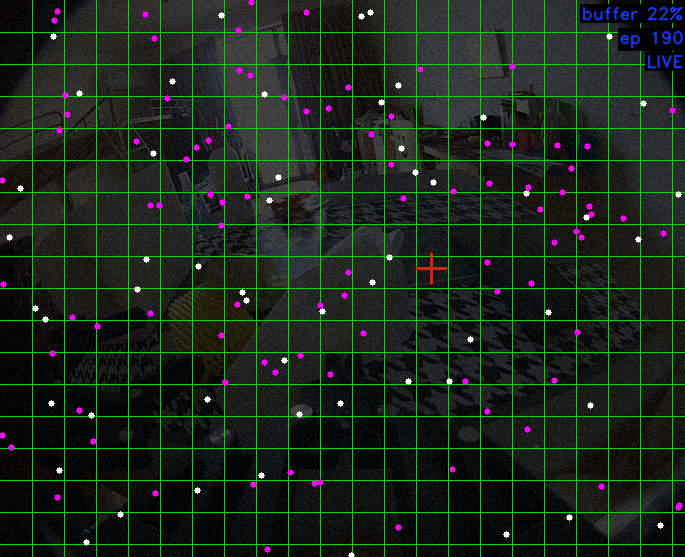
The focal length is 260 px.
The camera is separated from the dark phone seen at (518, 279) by 19 centimetres.
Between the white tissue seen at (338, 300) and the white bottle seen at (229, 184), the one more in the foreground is the white tissue.
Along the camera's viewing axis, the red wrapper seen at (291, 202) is 41 centimetres out.
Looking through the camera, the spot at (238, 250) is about 35 centimetres away.
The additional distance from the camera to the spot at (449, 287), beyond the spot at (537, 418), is 11 centimetres.
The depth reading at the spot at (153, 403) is 9 centimetres.
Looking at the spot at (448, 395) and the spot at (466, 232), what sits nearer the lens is the spot at (448, 395).
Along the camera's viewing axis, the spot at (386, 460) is 6 centimetres out.
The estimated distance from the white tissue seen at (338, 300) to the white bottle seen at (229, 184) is 36 centimetres.
